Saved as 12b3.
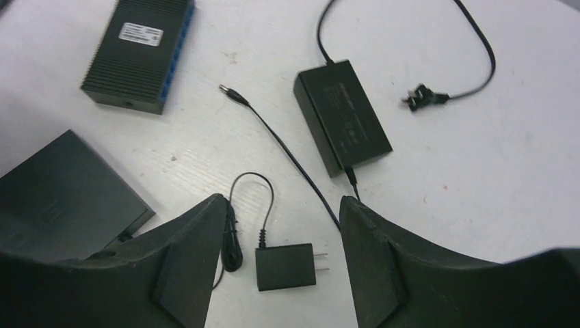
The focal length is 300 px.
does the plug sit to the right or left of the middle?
right
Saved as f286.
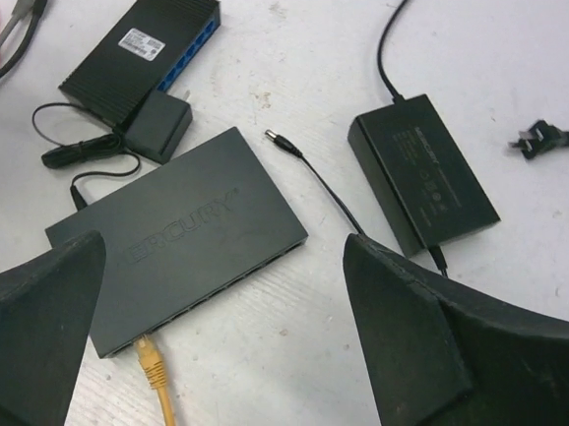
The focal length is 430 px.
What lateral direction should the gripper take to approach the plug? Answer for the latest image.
right
